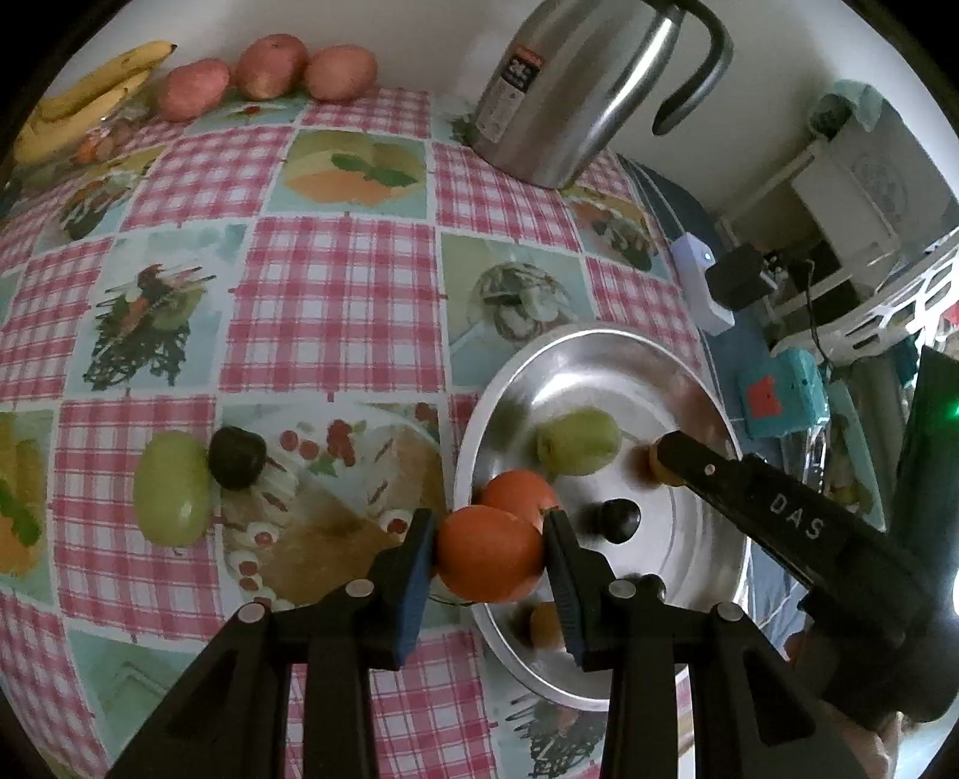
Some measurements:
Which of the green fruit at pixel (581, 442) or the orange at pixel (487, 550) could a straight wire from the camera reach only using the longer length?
the green fruit
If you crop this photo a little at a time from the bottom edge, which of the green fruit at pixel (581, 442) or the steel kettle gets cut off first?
the green fruit
